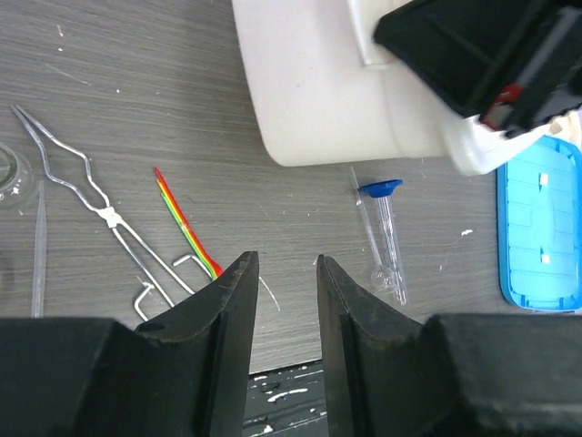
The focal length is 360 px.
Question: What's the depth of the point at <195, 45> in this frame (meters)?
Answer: 0.38 meters.

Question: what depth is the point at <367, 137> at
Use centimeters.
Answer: 25 centimeters.

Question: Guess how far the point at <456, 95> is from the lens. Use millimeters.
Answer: 161 millimeters.

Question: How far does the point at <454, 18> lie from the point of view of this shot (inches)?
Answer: 6 inches.

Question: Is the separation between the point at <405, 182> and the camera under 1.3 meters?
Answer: Yes.

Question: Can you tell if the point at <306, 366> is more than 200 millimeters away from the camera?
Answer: Yes.

